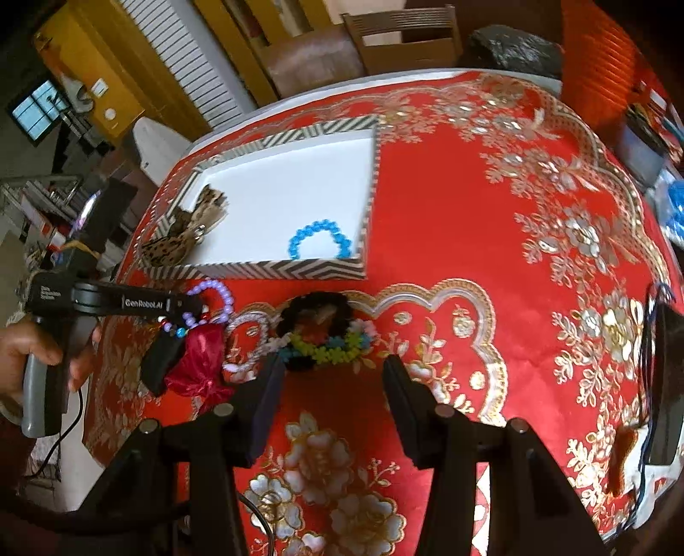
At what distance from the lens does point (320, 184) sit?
11.61 inches

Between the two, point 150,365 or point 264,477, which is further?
point 150,365

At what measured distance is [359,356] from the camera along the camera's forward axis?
0.195m

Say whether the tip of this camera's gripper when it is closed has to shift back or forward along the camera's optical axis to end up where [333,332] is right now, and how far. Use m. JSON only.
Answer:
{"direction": "forward", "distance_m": 0.070}

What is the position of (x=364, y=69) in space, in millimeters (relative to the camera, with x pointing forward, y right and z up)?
(661, 119, 780)

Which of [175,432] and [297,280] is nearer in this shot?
[175,432]

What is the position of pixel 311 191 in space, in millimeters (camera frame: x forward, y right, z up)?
(294, -22, 120)

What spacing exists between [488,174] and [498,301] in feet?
0.506

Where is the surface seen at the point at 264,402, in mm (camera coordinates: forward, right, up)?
(83, -23, -38)

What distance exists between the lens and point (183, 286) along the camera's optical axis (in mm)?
302

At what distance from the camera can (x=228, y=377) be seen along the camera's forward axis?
22.2 centimetres

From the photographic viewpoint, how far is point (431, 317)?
19.0 centimetres

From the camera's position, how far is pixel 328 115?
0.389 meters

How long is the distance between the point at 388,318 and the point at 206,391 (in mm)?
171

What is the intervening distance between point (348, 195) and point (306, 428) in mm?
232

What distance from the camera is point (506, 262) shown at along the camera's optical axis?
7.30 inches

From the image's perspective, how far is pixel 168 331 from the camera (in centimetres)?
23.3

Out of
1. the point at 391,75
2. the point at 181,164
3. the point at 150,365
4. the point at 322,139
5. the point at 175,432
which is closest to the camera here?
the point at 175,432

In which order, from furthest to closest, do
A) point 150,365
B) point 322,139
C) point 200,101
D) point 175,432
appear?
1. point 200,101
2. point 322,139
3. point 150,365
4. point 175,432

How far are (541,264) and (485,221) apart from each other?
0.067 metres

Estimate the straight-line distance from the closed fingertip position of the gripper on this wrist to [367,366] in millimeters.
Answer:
69

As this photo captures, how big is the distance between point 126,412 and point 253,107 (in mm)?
1336

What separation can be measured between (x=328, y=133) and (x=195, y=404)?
0.373 metres

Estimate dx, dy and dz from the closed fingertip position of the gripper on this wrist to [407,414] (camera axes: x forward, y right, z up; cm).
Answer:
(-5.5, 2.3, -0.2)

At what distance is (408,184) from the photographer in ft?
0.842

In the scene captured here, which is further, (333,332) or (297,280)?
(297,280)

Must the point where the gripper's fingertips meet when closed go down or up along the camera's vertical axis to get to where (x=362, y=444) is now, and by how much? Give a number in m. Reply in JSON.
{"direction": "down", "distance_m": 0.072}
